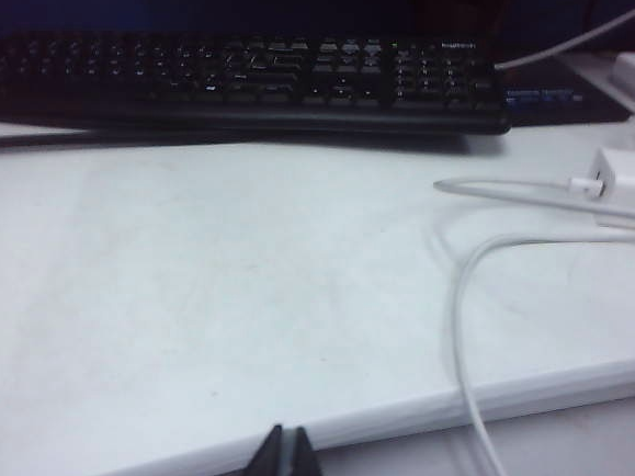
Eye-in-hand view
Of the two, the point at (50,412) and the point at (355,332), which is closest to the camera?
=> the point at (50,412)
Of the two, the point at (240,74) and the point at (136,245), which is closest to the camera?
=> the point at (136,245)
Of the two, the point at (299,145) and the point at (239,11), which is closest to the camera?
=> the point at (299,145)
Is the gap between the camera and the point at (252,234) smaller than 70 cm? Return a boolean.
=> true
